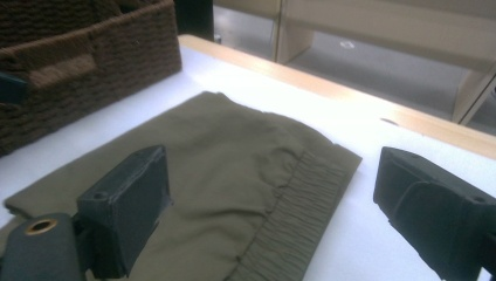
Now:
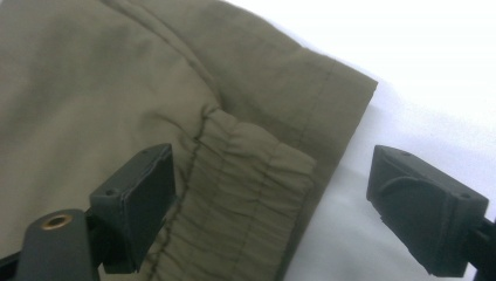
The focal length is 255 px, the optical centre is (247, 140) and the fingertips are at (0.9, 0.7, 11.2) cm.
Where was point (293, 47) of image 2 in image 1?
[330, 142]
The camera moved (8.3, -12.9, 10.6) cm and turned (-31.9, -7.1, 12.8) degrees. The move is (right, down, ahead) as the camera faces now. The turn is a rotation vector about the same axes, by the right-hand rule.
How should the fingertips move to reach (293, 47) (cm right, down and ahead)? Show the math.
In image 1: (330, 142)
Lens distortion: small
Corrected for the turn = (330, 142) rotated by (31.9, 7.1, -12.8) degrees = (368, -50)
Parallax in y = -50 - 47 = -97 px
Pixels from centre = -50 - 140 = -190 px
Depth = (focal length · move down - pixels from centre · move ahead) / parallax = (255 · (-12.9) - (-190) · 10.6) / (-97) = (-3289.5 - (-2014)) / (-97) = -1275.5 / (-97) = 13.1 cm
Right of the camera = (x - centre x) · depth / focal length = (293 - 247) · 13.1 / 255 = 2.4 cm
Down from the camera = (y - centre y) · depth / focal length = (47 - 140) · 13.1 / 255 = -4.8 cm
Offset = (right, down, depth) - fingertips = (2.4, -4.8, 13.1) - (0.9, 0.7, 11.2) = (1.5, -5.5, 1.9) cm
Would closing now pinch that exact spot? no
